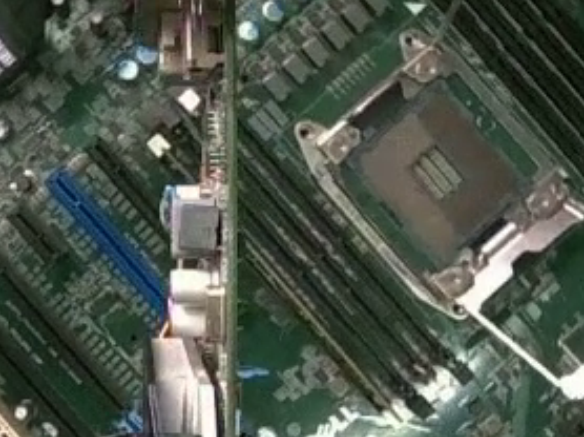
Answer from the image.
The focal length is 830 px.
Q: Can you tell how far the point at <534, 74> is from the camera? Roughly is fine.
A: 35 cm
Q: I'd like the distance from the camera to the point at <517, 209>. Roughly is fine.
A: 35 cm
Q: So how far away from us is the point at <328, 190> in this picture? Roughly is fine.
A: 34 cm
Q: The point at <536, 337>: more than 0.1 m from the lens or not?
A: Yes
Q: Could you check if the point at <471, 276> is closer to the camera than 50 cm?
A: Yes
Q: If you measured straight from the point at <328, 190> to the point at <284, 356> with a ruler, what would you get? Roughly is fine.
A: 7 cm
